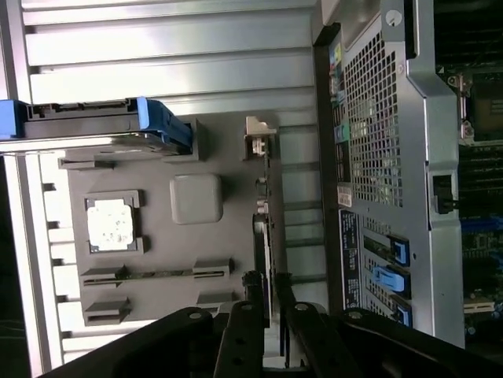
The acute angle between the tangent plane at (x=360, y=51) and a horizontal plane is 90°.
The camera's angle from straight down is 1°.
